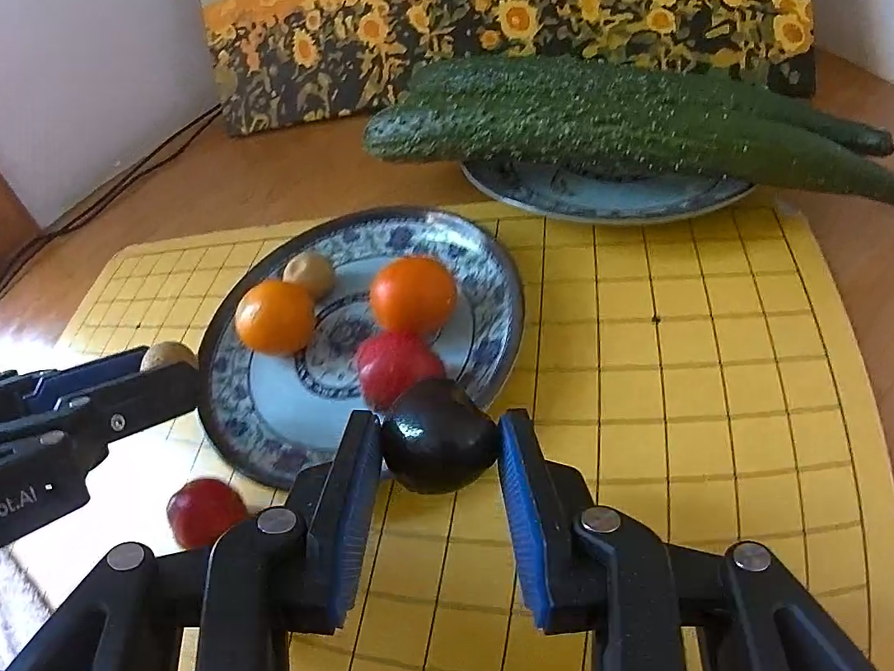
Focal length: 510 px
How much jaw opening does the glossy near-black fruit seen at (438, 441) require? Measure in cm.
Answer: 2.6 cm
